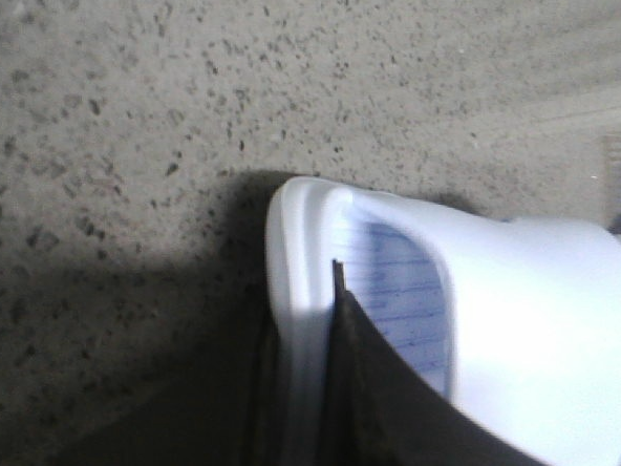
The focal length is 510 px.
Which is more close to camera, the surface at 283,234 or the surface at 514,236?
Between the surface at 283,234 and the surface at 514,236, the lens is nearest to the surface at 283,234.
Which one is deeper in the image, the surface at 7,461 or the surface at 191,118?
Of the surface at 191,118 and the surface at 7,461, the one with the larger depth is the surface at 191,118.
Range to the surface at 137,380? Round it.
In this image, the depth of the surface at 137,380 is roughly 11 cm.
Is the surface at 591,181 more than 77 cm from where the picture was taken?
No.
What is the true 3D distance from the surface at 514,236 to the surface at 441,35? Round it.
A string stretched from the surface at 514,236 to the surface at 441,35 would measure 9 cm.
